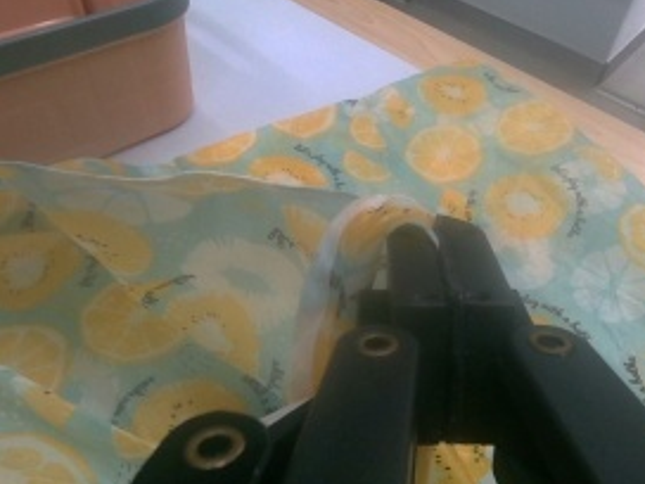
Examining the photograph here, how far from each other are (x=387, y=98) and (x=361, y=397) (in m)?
0.31

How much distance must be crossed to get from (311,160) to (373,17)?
0.781 feet

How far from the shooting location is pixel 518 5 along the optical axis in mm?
1583

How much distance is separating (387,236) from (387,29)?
406mm

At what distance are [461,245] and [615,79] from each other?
176.3cm

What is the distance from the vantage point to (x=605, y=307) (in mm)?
235

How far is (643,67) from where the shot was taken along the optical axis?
1.57 meters

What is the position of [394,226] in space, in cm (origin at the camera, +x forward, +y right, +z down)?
(11.7, 1.7, -0.4)

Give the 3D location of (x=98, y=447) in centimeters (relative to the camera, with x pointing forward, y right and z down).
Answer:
(19.8, -8.0, 7.4)

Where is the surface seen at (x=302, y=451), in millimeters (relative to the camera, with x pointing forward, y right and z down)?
(54, -2, 22)

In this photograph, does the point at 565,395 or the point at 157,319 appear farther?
the point at 157,319

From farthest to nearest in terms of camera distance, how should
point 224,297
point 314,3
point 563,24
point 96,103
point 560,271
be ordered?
point 563,24
point 314,3
point 96,103
point 560,271
point 224,297

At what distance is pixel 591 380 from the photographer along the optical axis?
0.199 feet

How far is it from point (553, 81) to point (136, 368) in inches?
63.46

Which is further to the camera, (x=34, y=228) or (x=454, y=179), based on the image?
(x=454, y=179)

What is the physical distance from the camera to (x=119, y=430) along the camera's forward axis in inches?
7.90

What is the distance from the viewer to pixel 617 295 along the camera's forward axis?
0.24 m

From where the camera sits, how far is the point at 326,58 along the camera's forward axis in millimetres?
405

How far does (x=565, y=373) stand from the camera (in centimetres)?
6.3

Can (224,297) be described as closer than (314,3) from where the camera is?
Yes

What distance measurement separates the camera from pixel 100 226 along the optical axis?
0.21 metres

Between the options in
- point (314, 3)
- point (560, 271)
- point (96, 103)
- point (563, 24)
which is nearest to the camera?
point (560, 271)

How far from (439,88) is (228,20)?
20.0 cm
